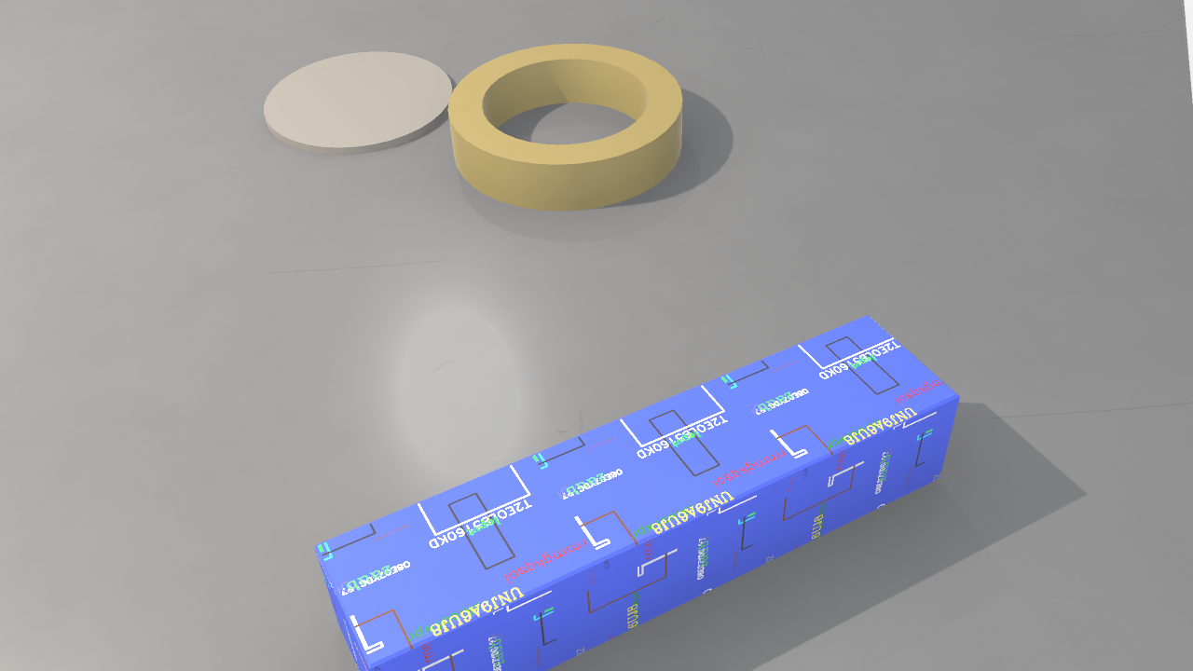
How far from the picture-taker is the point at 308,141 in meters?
0.545

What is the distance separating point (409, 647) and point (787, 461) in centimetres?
12.0

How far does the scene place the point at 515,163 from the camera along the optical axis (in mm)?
491

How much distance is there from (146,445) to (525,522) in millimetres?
161

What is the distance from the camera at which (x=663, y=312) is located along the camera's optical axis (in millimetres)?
450

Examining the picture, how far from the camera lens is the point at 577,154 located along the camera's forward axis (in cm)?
49.3

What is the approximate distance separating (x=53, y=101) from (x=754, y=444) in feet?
1.425

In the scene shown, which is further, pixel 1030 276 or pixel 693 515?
pixel 1030 276

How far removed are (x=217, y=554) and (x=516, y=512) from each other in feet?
0.357

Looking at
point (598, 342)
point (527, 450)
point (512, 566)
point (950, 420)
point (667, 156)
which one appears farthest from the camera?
point (667, 156)

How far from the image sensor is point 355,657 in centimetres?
32.8

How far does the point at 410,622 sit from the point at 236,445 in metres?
0.135

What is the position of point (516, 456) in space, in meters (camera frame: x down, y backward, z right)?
(0.041, -0.397, -0.027)

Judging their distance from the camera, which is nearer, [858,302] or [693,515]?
[693,515]

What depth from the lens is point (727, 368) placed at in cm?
42.6

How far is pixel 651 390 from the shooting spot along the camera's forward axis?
41.9 cm

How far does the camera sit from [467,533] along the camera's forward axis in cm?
32.2

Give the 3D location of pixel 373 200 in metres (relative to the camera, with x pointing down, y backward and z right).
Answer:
(-0.060, -0.514, -0.099)

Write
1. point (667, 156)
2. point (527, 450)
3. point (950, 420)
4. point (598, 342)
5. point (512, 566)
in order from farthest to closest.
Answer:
1. point (667, 156)
2. point (598, 342)
3. point (527, 450)
4. point (950, 420)
5. point (512, 566)

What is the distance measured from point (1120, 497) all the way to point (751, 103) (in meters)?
0.269

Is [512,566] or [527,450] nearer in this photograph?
[512,566]

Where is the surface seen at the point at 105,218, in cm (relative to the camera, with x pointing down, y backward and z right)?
(-5.2, -51.0, -21.7)

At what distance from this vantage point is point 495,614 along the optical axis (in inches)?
11.98
